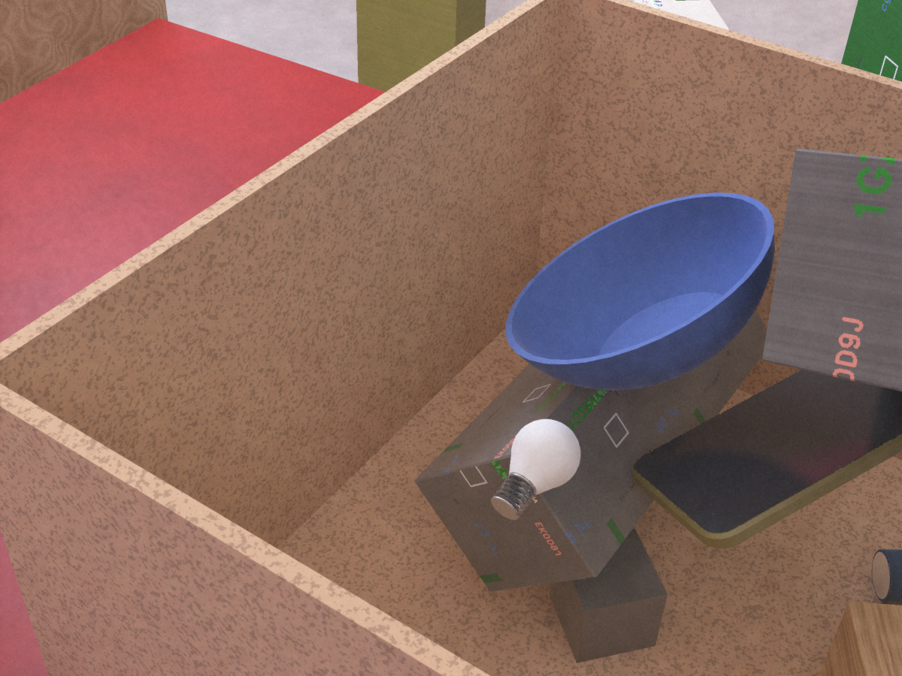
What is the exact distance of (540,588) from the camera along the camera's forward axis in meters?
0.60

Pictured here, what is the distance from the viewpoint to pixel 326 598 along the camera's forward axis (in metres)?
0.33

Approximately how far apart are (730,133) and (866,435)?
0.649 ft

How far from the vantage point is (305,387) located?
57.7 cm

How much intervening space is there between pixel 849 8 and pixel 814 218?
2.43 metres

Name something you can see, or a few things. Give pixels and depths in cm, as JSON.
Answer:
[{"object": "bulb", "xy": [537, 465], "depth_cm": 48.1}, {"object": "cube", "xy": [612, 605], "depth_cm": 54.6}]

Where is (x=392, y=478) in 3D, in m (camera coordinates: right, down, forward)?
(-0.032, 0.078, 0.657)

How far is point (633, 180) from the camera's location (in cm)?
68.4

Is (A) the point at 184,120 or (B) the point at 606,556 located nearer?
(B) the point at 606,556

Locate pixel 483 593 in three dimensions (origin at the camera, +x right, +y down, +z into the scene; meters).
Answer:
(0.017, 0.129, 0.600)

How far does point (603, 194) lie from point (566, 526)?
25.5cm

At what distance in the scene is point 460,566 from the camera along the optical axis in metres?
0.61

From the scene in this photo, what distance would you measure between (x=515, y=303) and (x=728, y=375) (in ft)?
0.42

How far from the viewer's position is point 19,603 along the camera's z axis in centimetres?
59.0

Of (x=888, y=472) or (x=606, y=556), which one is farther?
(x=888, y=472)

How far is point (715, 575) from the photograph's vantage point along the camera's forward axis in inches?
24.11

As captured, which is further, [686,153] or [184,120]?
[184,120]

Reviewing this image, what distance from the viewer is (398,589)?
0.60 meters
